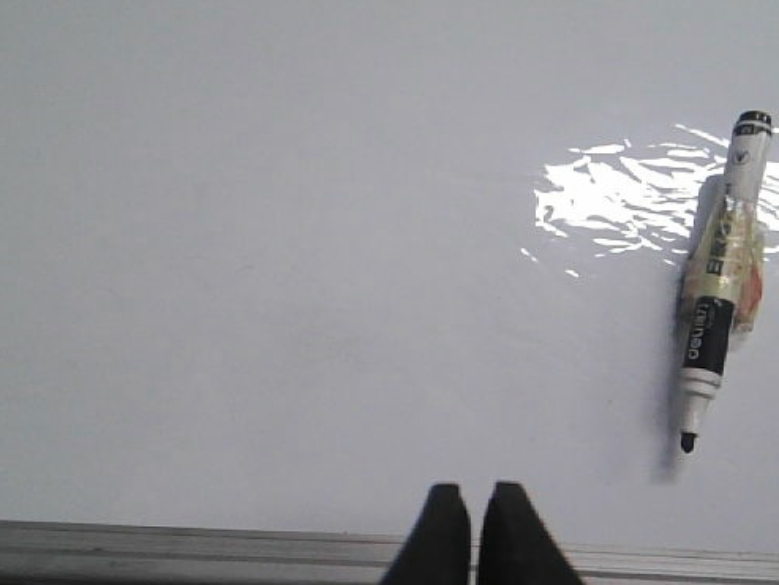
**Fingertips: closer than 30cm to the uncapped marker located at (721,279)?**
Yes.

